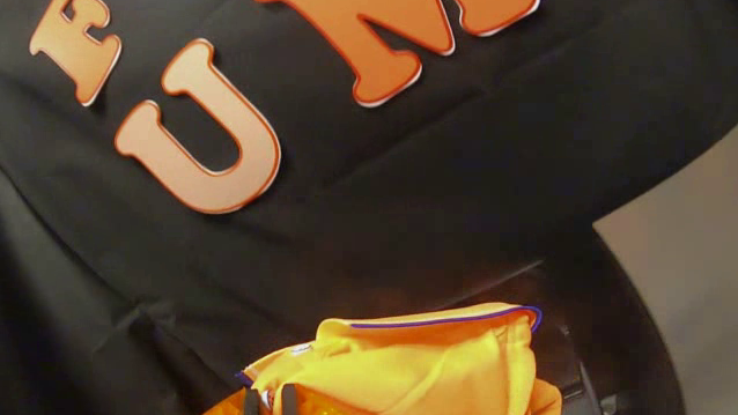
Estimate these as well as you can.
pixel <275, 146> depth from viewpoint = 611 mm
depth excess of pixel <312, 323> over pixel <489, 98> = 241 mm
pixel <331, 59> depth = 540 mm
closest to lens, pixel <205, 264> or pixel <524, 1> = Pixel <524, 1>
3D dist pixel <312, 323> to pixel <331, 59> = 630 mm
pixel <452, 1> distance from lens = 488 mm
